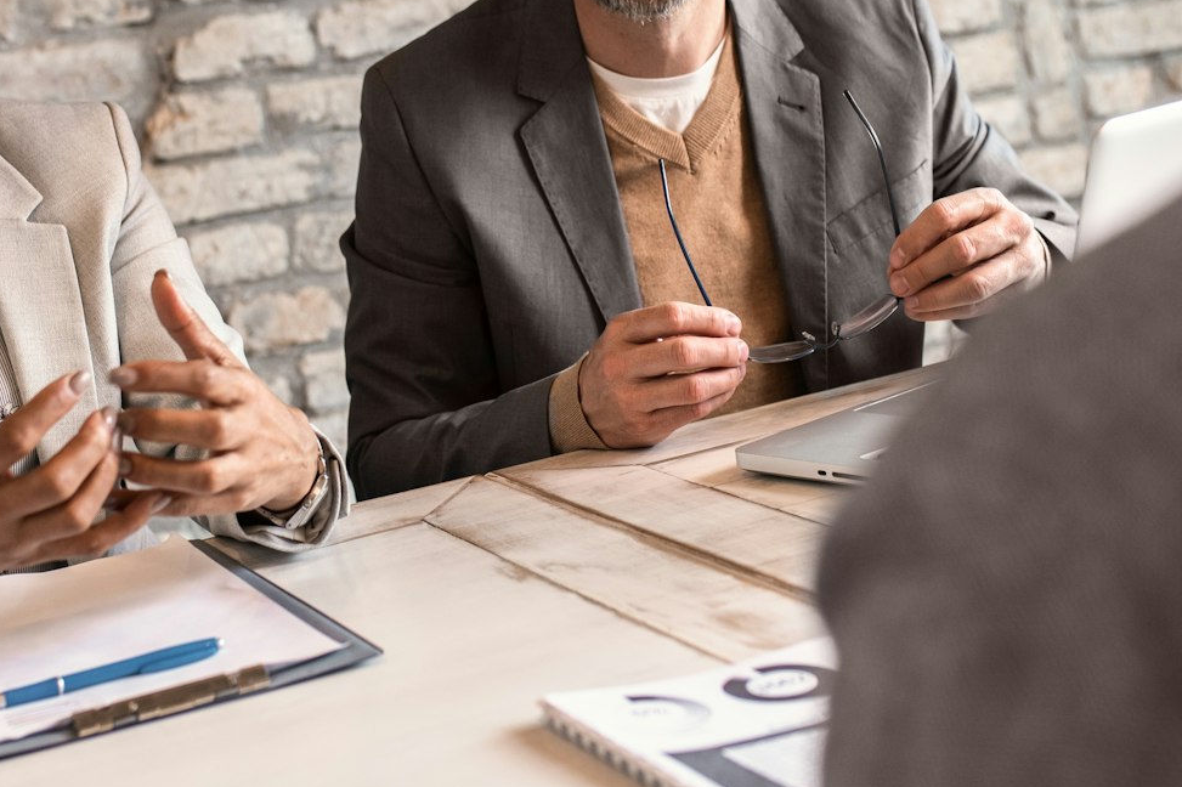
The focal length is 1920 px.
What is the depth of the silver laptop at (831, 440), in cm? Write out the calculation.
Edges: (736, 454), (926, 389)
True span: about 16.6 cm
Span in pixels = sqrt((926 - 736)^2 + (454 - 389)^2) = 201 px
Distance from the camera = focal length * true span / span in pixels = 1920 * 16.6 / 201 = 158.6 cm
